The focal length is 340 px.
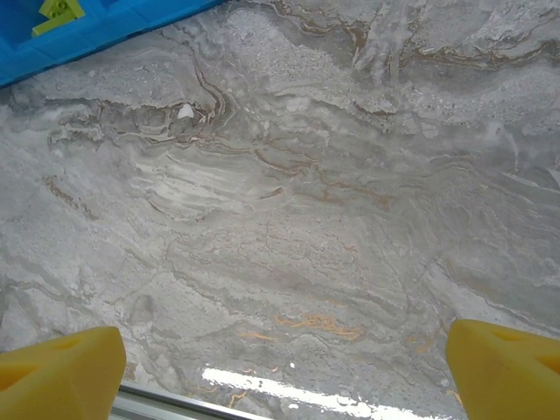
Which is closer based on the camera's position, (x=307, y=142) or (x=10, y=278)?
(x=307, y=142)

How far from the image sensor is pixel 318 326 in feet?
0.944

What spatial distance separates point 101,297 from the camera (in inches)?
14.85

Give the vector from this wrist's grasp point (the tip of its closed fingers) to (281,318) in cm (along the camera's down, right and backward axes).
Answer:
(6.0, -0.1, -20.7)

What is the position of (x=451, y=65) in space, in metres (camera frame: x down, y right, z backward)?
(-0.125, 0.146, -0.290)

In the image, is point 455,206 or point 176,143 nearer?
point 455,206

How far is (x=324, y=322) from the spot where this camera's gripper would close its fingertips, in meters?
0.206

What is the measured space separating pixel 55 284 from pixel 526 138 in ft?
1.647

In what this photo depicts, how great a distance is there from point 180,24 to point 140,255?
0.283m

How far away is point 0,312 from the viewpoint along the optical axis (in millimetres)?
430

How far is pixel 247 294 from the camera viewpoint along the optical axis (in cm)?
31.6

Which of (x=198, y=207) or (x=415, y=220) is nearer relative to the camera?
(x=415, y=220)

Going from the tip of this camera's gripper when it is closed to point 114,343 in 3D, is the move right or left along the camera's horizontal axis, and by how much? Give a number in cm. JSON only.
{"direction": "left", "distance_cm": 4.5}

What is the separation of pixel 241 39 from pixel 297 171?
0.565 ft

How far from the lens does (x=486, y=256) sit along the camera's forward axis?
10.00 inches

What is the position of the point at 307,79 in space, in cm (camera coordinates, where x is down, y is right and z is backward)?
(-13.0, 2.6, -33.7)

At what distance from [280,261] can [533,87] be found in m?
0.248

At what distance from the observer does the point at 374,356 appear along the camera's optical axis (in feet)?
0.880

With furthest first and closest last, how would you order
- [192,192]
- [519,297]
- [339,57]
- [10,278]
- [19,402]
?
[10,278] > [192,192] > [339,57] > [519,297] > [19,402]

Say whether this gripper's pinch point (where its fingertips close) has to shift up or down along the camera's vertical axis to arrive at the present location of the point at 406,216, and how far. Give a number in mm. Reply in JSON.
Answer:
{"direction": "up", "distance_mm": 30}

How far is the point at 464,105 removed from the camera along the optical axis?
280 millimetres

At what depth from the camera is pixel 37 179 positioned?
454mm

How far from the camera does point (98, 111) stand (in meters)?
0.437

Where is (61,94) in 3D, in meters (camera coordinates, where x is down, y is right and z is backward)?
(-0.162, -0.306, -0.471)

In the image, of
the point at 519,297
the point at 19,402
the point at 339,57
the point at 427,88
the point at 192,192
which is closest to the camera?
the point at 19,402

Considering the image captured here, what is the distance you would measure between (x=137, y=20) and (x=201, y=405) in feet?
1.367

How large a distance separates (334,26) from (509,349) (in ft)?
1.117
